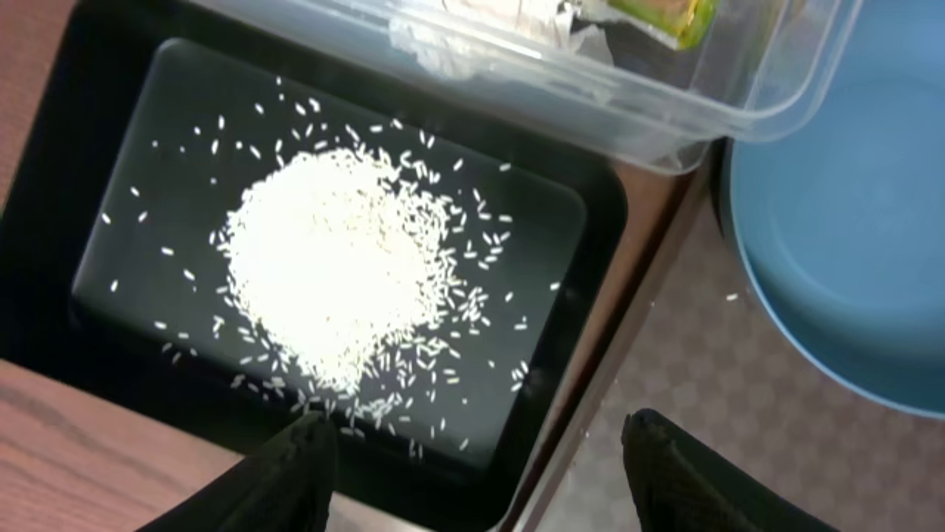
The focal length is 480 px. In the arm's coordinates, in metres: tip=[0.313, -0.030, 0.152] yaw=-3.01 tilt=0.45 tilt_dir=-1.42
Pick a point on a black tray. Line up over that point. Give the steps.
Black tray: pixel (451, 489)
Where the gripper would land: (475, 327)
Error right in the picture ≈ -0.013 m
Error up in the picture ≈ -0.087 m
Picture right, in the arm's axes = (cos(yaw), sin(yaw)) = (cos(-3.01), sin(-3.01)) = (-0.991, -0.131)
Picture up, in the arm's axes = (-sin(yaw), cos(yaw)) = (0.131, -0.991)
Move = error right × picture right + error up × picture up = -0.013 × (-0.991, -0.131) + (-0.087) × (0.131, -0.991) = (0.001, 0.088) m
Target = tip + move = (0.313, -0.030) + (0.001, 0.088) = (0.314, 0.058) m
Length of the move = √(0.001² + 0.088²) = 0.088 m
Lined up before the move (within 0.02 m)? 0.088 ≥ 0.02, so no
